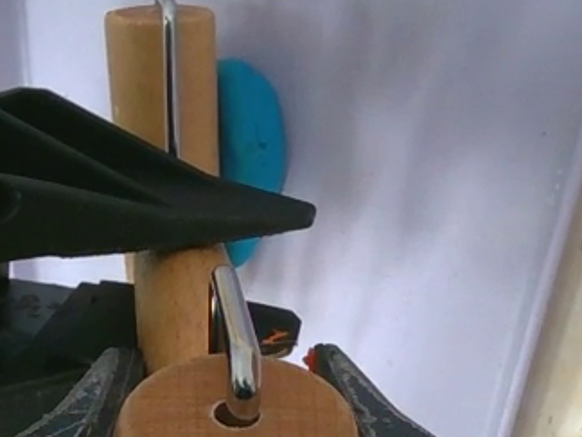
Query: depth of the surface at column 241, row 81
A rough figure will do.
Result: 231 mm
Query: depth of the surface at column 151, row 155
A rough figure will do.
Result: 187 mm
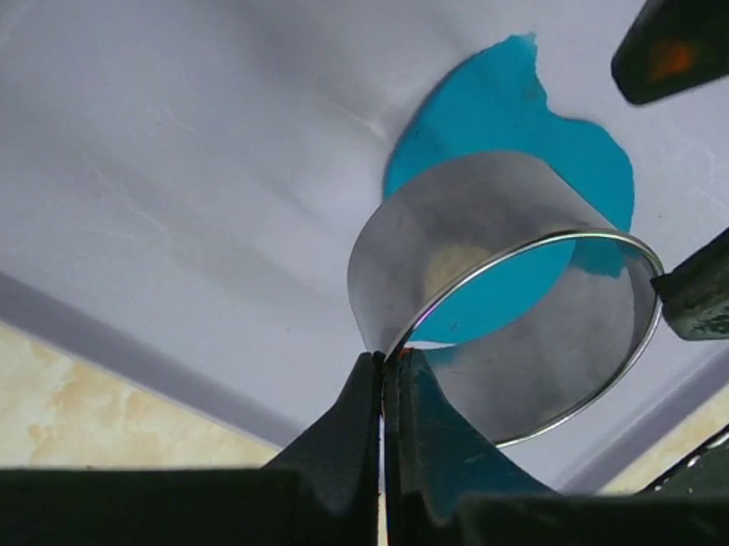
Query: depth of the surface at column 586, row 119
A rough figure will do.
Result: 209 mm
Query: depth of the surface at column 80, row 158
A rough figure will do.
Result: 182 mm
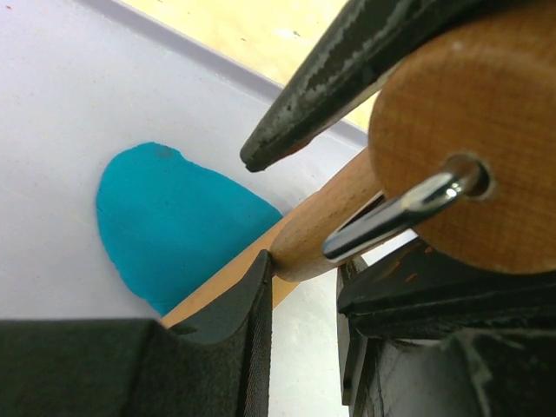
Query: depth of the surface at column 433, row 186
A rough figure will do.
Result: 42 mm
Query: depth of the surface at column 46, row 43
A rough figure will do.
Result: 197 mm
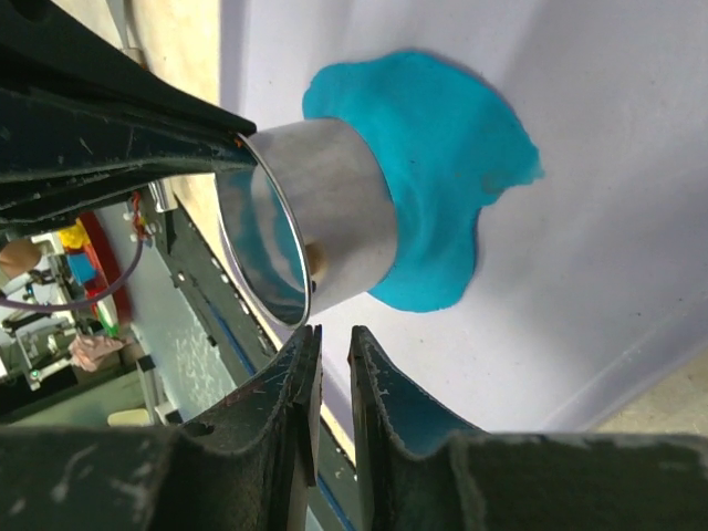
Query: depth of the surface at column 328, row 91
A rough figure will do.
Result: 191 mm
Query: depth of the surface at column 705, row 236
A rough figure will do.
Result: 104 mm
